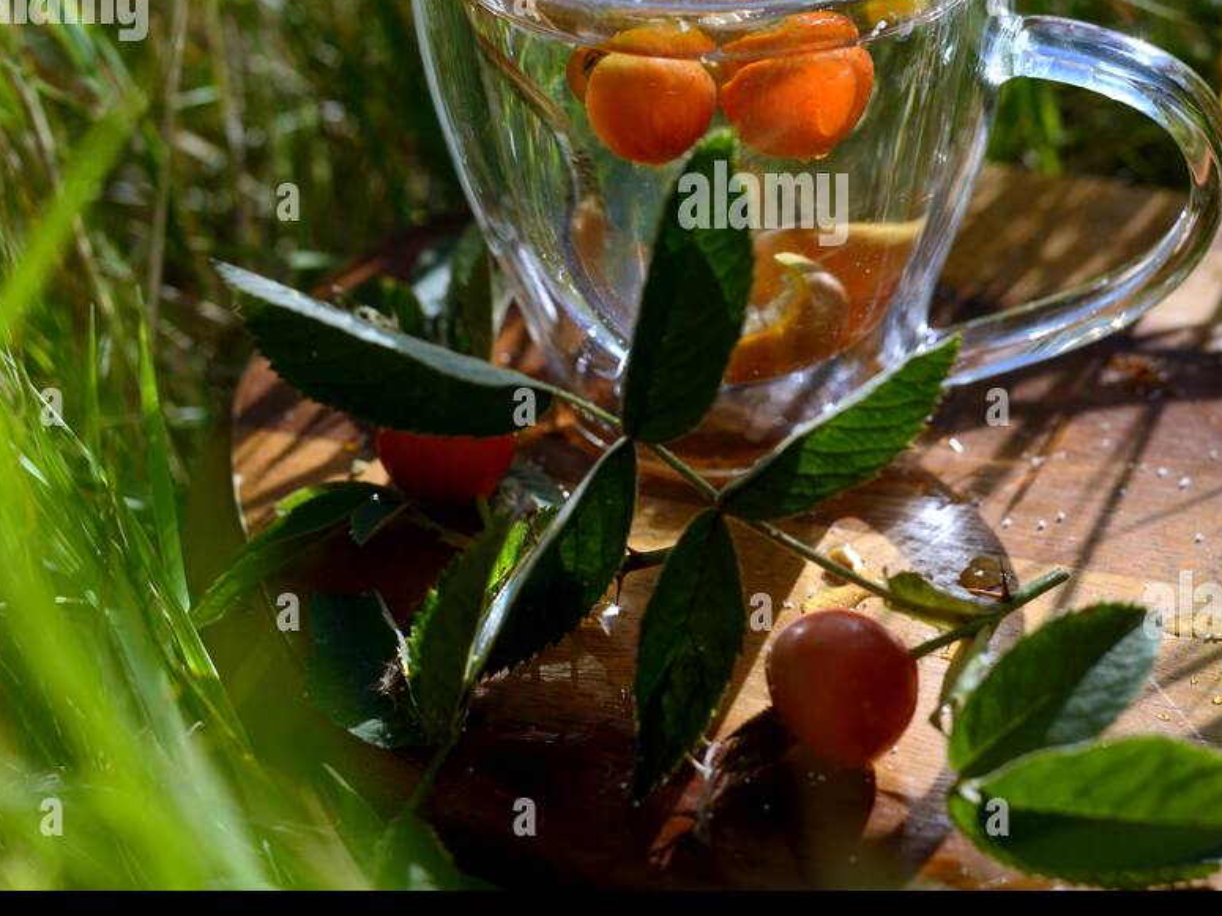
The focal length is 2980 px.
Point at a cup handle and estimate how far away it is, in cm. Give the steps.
Position in the image: (1170, 253)
Edges: (1063, 350), (1137, 43)
Size in pixels = √((1137 - 1063)² + (350 - 43)²) = 316 px
Actual size ≈ 4.3 cm
Distance from the camera = focal length × actual size / size in pixels = 2980 × 4.3 / 316 = 40.6 cm
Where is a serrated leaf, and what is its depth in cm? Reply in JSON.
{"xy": [1125, 812], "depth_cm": 33.5}
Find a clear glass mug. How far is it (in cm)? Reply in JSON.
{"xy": [844, 189], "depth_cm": 39.5}
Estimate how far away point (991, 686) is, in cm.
34.8
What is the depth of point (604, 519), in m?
0.361
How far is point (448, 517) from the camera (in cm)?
40.6
